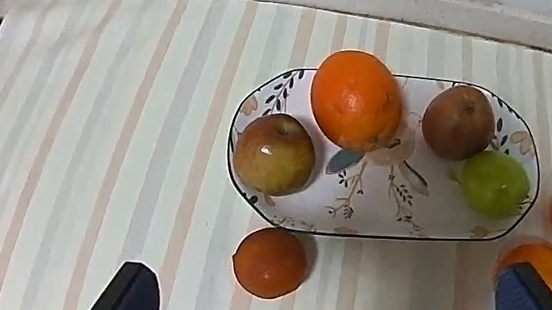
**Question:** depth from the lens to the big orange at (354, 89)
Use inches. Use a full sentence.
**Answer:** Measured from the camera, the big orange at (354, 89) is 15.2 inches away.

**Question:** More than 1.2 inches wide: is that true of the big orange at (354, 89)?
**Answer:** yes

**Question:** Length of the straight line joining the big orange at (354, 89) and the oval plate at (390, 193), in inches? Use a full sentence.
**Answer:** In the real scene, the big orange at (354, 89) and the oval plate at (390, 193) are separated by 3.9 inches, point to point.

